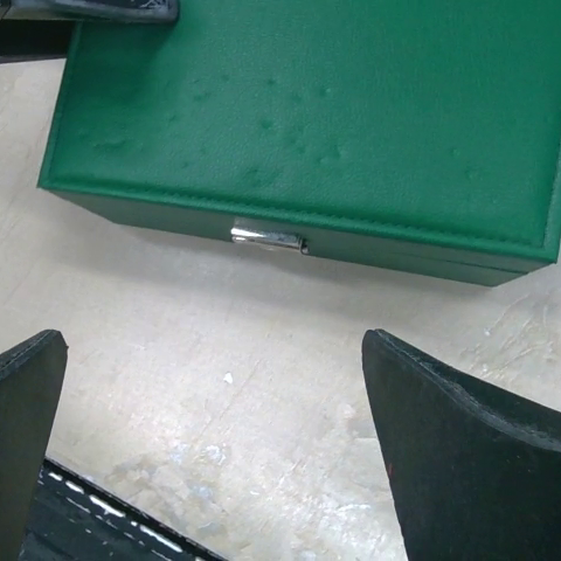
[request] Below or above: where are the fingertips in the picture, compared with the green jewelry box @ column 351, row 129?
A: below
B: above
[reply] A
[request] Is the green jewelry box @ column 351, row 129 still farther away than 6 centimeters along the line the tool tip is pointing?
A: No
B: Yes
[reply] B
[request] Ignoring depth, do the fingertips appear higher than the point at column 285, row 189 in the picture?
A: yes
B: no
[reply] B
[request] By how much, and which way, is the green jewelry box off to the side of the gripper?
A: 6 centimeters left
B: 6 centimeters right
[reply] B
